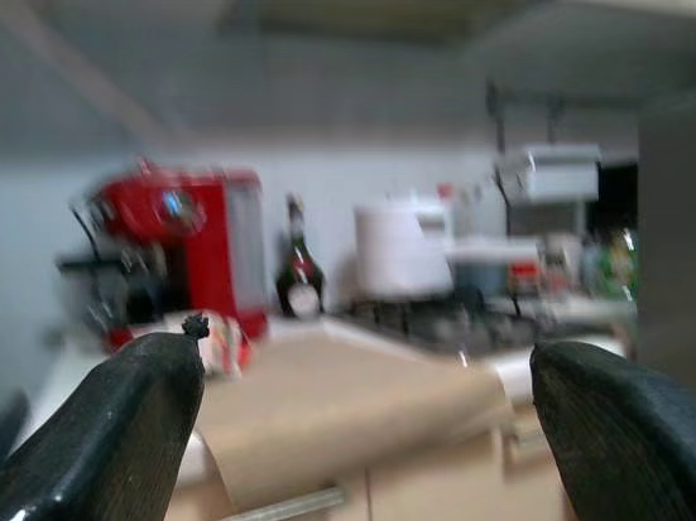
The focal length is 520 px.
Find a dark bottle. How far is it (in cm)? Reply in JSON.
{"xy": [300, 283], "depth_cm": 98.1}
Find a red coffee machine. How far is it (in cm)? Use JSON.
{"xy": [192, 223], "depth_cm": 79.4}
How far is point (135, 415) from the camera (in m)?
0.069
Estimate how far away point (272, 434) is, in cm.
50.5
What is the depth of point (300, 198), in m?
1.076
